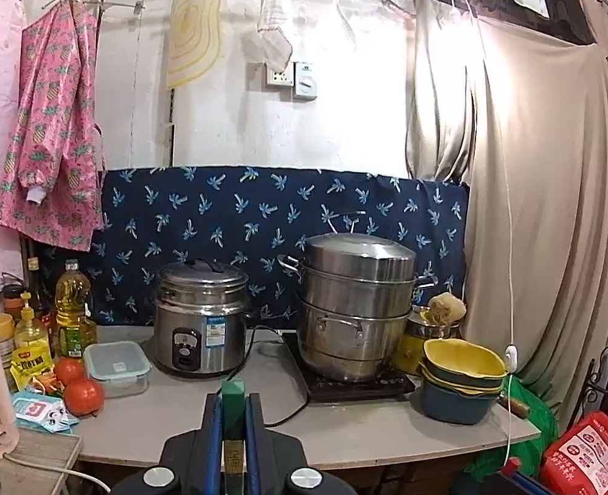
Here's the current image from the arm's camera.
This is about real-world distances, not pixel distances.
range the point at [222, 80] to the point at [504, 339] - 1276 millimeters
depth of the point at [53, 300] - 828 millimeters
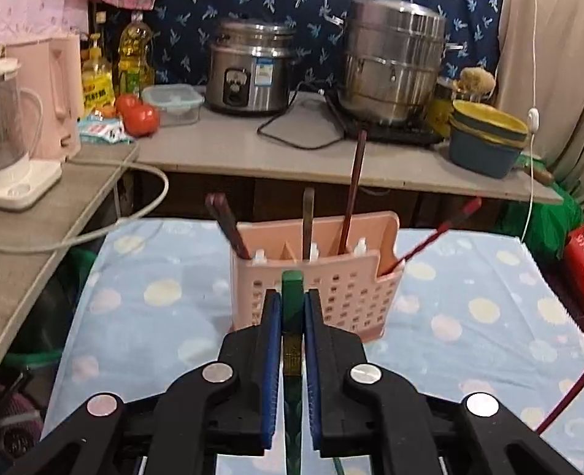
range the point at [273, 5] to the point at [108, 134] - 707 millimeters
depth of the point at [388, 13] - 760 millimeters
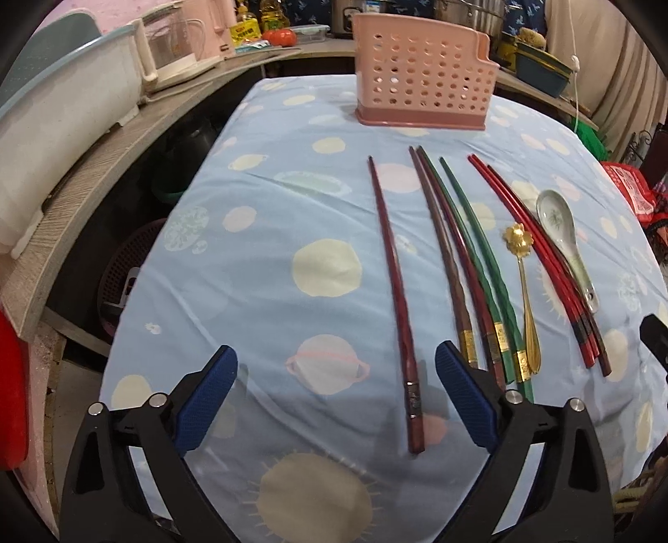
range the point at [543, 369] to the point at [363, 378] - 122 millimeters
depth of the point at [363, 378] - 130 millimeters
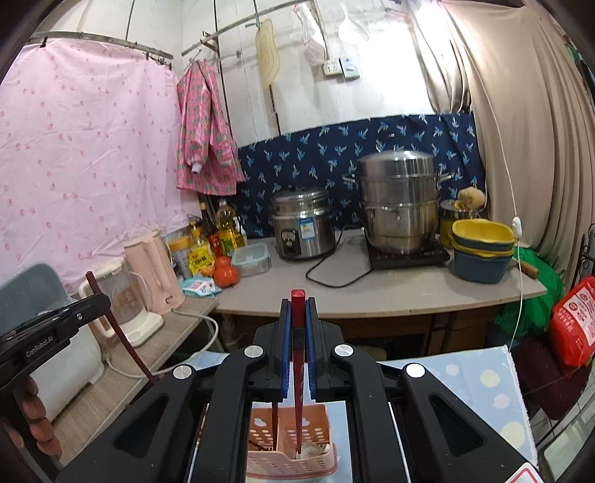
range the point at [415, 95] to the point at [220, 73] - 1088 millimeters
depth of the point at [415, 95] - 849 millimeters
